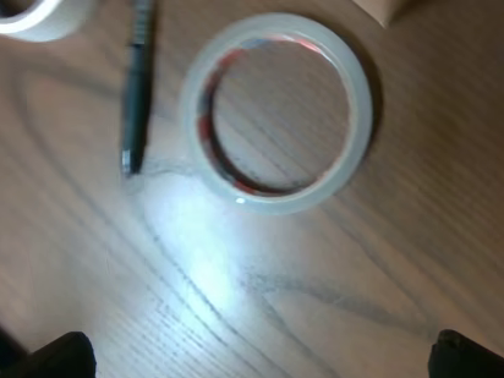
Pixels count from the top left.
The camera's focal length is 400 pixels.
Input: Once the image is turned upside down by a half-turn rotation, is the white tape roll at pixel [266, 28] on the right or left of the dark pen at pixel [137, 75]?
Output: Left
Input: If a robot asked for the item further right, in the camera's view, chose wrongly, which did it take, the white tape roll at pixel [266, 28] or the dark pen at pixel [137, 75]?
Output: The dark pen
